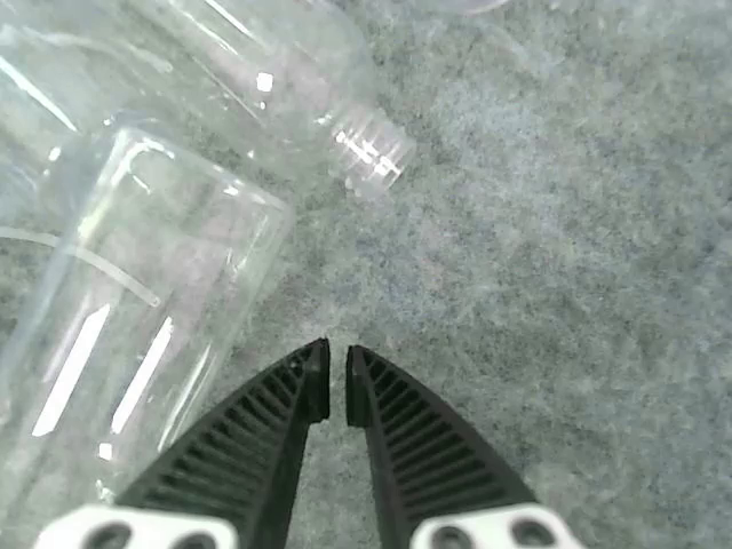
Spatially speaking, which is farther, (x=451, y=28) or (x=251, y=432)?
(x=451, y=28)

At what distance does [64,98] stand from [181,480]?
0.113m

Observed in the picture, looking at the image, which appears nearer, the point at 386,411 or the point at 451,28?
the point at 386,411

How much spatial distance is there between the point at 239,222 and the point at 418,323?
0.055 m

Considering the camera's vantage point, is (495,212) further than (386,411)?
Yes

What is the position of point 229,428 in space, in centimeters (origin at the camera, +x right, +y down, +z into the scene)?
(-2.8, 2.9, 9.8)

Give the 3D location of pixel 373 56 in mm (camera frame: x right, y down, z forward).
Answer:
(-1, -63, 149)

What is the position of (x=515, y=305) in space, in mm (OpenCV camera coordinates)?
(38, 8, 141)

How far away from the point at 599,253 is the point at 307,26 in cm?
10.5

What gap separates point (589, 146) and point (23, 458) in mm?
172

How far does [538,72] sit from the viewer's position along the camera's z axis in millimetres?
148

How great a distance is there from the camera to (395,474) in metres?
0.088

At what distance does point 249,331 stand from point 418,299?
0.151ft

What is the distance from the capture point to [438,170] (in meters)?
0.146

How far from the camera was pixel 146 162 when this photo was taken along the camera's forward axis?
5.49 inches

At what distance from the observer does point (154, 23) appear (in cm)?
14.7

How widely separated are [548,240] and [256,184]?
82mm

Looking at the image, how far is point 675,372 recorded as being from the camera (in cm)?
13.8

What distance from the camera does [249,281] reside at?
0.451 feet

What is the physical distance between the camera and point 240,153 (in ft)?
0.461

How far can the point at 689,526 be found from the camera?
13.3 cm
